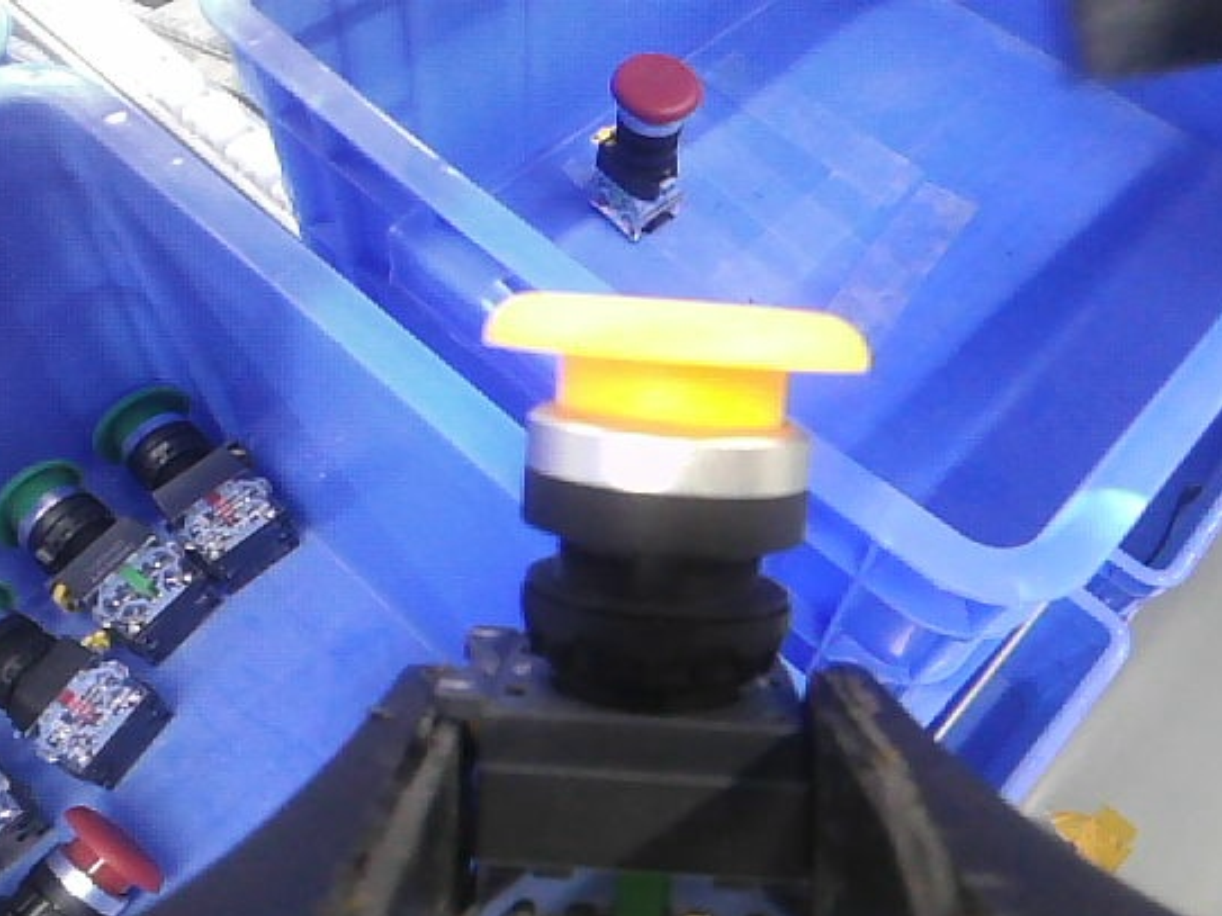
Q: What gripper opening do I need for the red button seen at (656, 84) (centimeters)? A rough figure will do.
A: Around 4 cm.
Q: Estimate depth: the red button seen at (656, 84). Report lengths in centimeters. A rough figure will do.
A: Around 47 cm.
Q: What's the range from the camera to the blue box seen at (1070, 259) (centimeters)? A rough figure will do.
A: Around 54 cm.
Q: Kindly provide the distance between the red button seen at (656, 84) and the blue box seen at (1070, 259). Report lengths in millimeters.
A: Around 225 mm.
